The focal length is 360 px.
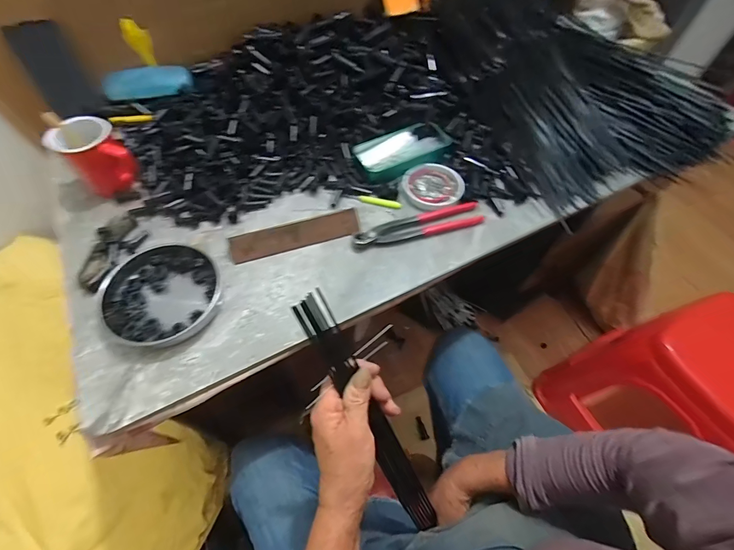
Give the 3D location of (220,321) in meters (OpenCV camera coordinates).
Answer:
(-0.184, 0.058, 0.448)

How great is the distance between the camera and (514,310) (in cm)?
156.1

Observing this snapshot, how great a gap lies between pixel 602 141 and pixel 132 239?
0.787 metres

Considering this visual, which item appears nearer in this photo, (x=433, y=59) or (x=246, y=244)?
(x=246, y=244)

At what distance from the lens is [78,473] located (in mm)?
707

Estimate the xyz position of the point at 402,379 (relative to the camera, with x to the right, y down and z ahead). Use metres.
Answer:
(0.131, 0.391, 1.324)

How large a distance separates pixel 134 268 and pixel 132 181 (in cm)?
18.3

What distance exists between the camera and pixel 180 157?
1.913 feet

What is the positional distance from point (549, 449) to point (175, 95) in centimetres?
81.1

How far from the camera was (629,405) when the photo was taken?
3.071 ft

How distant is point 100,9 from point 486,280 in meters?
1.447

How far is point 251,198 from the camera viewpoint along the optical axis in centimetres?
55.3

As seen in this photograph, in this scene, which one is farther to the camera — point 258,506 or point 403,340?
point 403,340

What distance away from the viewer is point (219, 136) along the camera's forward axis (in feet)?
1.899

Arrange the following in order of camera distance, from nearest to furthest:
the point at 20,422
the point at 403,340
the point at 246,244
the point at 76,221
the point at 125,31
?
the point at 246,244, the point at 76,221, the point at 125,31, the point at 20,422, the point at 403,340

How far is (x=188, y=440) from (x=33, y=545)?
286 mm

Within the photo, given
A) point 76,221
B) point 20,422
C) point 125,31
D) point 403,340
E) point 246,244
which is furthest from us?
point 403,340

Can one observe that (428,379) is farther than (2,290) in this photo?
No

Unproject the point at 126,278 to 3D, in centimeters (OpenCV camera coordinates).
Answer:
(-31.2, 0.5, 46.1)

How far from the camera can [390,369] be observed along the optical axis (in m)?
1.333

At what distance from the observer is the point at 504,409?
53.0 cm

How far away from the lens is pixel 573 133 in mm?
623

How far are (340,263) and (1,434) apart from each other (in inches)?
30.15
